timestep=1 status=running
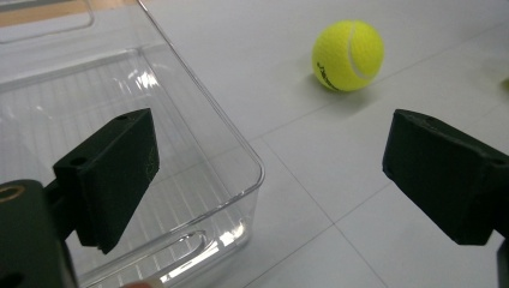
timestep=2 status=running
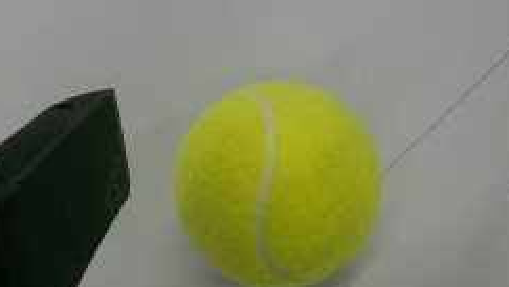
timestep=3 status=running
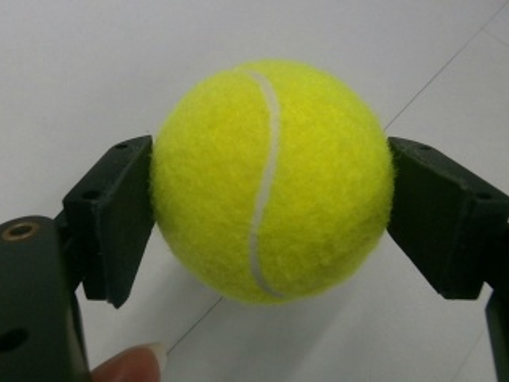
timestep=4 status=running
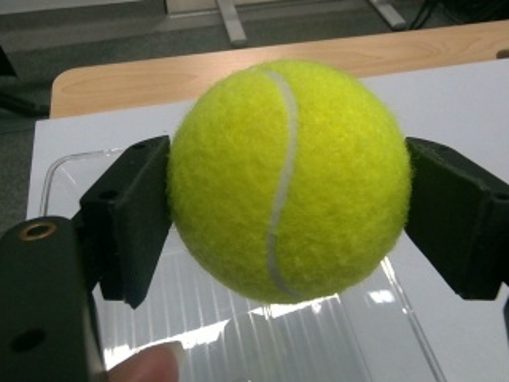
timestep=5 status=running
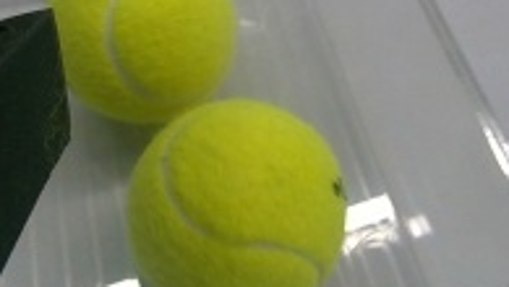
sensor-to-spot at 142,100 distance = 18.8 centimeters
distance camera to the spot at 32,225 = 20.1 centimeters
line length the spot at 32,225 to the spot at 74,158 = 2.8 centimeters
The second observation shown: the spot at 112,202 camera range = 9.3 centimeters
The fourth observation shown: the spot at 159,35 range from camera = 155.3 centimeters
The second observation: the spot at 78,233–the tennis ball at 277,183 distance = 5.3 centimeters
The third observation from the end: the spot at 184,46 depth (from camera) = 19.5 centimeters
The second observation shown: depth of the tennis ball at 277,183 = 11.9 centimeters
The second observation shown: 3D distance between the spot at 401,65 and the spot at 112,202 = 15.2 centimeters
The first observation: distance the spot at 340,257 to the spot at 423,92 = 21.5 centimeters
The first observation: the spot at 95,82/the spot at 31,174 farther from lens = the spot at 95,82
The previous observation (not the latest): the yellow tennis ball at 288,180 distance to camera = 7.3 centimeters
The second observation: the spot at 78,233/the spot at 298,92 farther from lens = the spot at 298,92
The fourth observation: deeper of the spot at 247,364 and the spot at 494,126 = the spot at 494,126
